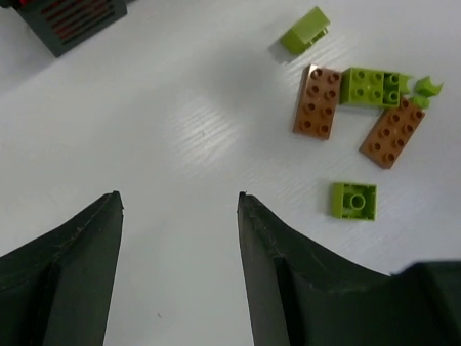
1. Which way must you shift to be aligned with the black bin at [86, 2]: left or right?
left
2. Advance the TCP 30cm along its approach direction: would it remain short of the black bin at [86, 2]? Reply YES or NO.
NO
